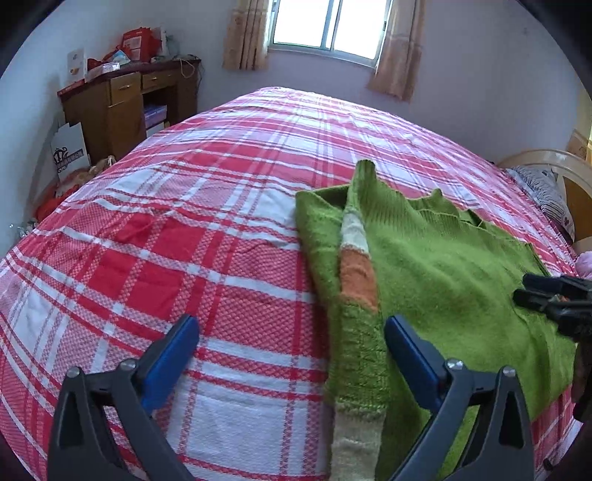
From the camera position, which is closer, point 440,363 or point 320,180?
point 440,363

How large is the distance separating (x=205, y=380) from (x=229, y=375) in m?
0.01

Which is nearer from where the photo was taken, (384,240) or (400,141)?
(384,240)

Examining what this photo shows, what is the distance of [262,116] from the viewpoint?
414 mm

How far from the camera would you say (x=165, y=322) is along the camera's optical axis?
0.342 feet

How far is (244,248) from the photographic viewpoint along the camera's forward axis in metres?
0.15

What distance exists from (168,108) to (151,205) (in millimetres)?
1954

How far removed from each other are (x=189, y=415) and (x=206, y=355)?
1.30 inches

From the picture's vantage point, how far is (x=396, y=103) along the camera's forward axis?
1.52 m

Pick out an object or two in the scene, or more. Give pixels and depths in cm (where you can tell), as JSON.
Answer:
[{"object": "striped sleeve", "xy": [359, 281], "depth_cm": 11.3}, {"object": "window", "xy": [329, 22]}, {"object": "green sweater", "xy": [444, 266], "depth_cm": 14.0}, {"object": "plaid bedspread", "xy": [155, 259], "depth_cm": 12.9}]

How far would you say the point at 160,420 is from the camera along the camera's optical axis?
7.0 cm

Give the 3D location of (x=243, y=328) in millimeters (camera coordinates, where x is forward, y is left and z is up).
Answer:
(114, 24, -41)

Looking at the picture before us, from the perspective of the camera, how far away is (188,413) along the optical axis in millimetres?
77

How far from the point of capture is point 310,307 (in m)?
0.13

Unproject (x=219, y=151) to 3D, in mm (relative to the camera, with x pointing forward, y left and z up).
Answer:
(251, 87, 125)

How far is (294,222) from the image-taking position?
0.18 metres

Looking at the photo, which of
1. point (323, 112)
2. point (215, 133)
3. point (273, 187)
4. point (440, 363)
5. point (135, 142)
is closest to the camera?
point (440, 363)

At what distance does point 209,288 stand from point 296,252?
65 mm
